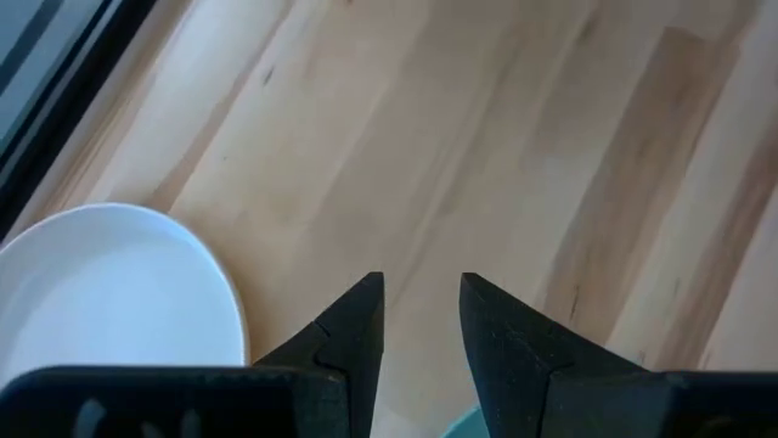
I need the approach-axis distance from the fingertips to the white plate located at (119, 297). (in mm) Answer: 116
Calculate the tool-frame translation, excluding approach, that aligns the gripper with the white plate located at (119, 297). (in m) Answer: 0.181 to the left / 0.072 down
